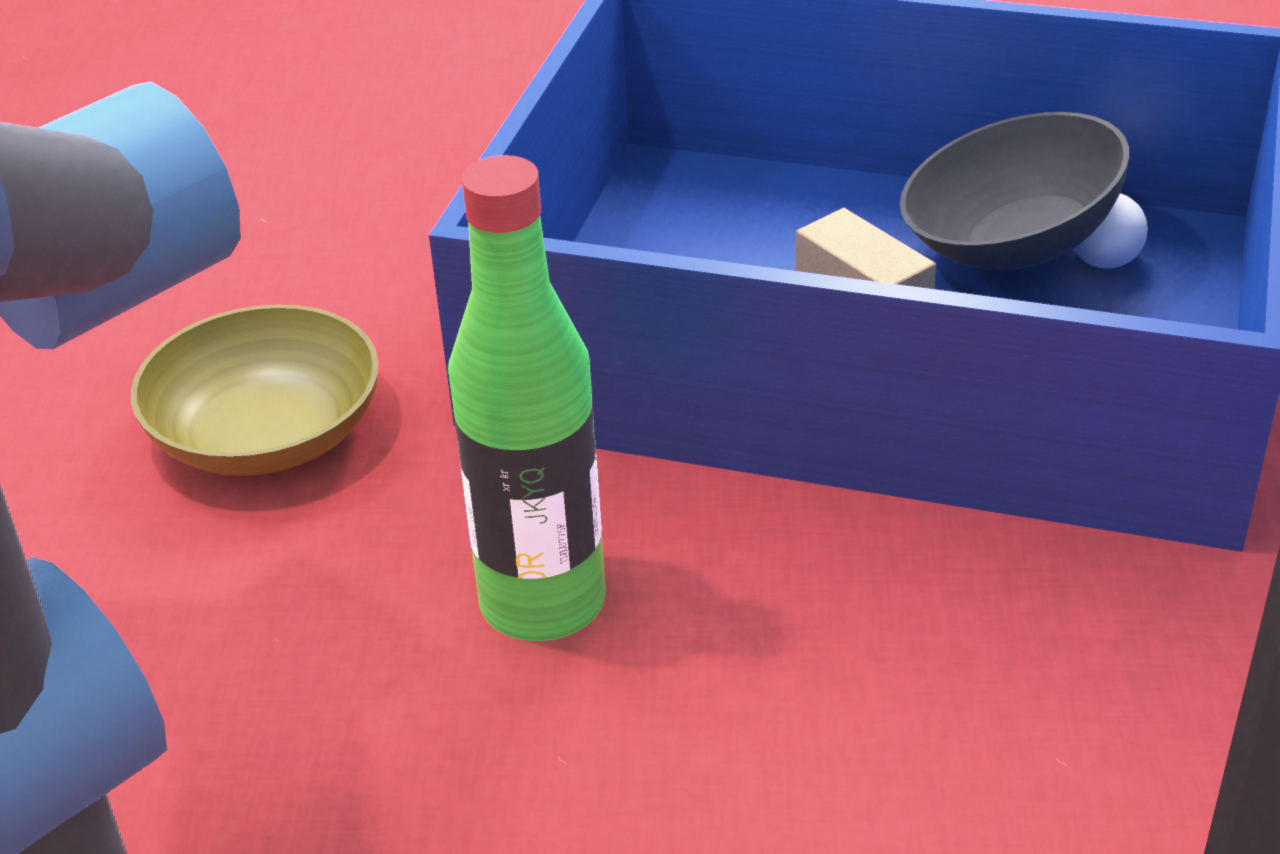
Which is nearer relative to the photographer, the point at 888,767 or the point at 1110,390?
the point at 888,767

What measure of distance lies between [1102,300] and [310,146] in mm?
512

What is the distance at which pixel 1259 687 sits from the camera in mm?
561

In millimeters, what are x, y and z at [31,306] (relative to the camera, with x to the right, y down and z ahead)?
(-231, -46, 706)

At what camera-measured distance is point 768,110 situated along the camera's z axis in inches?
44.95

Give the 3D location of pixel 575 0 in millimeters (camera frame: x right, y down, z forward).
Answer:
(-47, -309, 1349)

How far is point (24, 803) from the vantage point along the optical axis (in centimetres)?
55.3

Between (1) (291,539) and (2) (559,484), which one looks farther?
(1) (291,539)

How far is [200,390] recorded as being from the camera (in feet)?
3.259

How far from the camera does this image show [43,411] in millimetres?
1001

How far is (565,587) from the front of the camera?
2.748 feet

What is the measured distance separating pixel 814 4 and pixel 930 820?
1.708 feet

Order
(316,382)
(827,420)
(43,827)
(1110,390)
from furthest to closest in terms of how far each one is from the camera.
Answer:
(316,382) > (827,420) > (1110,390) > (43,827)

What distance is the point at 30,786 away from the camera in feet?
1.813

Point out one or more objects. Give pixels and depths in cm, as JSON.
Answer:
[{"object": "ball", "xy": [1116, 236], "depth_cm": 103.1}, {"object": "bottle", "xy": [524, 420], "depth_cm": 77.2}]

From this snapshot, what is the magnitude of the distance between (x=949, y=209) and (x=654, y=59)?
210 millimetres

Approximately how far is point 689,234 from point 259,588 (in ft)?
1.170

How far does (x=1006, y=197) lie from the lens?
107.2cm
